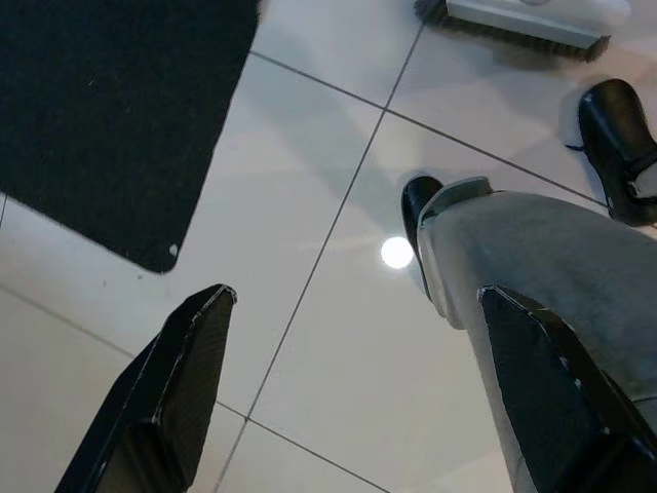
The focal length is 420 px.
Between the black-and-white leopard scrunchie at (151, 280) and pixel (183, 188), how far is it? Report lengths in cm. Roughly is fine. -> I can't tell, because I don't see any black-and-white leopard scrunchie.
